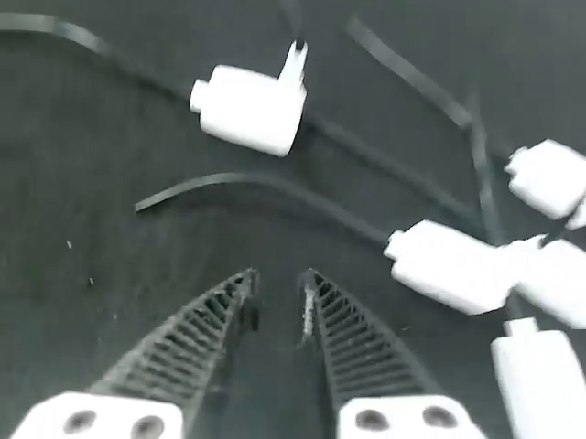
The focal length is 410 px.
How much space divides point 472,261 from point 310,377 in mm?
96

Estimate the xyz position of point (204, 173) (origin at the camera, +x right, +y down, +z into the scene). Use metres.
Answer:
(-0.040, -0.019, 0.199)

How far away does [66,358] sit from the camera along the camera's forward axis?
0.166m

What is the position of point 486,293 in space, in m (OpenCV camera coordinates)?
(0.095, 0.038, 0.199)

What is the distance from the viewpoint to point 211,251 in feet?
0.618

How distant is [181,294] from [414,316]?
10.7 centimetres

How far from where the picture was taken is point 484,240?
21.2 cm

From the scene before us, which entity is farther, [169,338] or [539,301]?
[539,301]

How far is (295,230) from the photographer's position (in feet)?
0.651

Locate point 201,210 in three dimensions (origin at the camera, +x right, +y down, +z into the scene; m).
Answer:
(-0.040, -0.001, 0.193)

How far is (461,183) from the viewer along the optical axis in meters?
0.221

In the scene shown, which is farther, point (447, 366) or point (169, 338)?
point (447, 366)

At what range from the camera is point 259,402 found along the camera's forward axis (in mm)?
173

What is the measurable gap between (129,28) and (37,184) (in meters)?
0.093

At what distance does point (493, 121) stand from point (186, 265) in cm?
18.7

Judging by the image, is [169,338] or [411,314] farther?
[411,314]

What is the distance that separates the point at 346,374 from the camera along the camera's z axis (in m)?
0.084

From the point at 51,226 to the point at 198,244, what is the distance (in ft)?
0.204

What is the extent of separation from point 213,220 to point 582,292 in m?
0.181

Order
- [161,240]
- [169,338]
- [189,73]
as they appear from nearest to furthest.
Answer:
1. [169,338]
2. [161,240]
3. [189,73]

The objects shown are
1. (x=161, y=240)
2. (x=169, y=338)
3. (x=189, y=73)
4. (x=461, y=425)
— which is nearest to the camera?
(x=461, y=425)

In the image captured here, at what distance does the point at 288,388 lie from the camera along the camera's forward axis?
17.7 cm

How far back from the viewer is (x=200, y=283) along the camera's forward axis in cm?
18.3
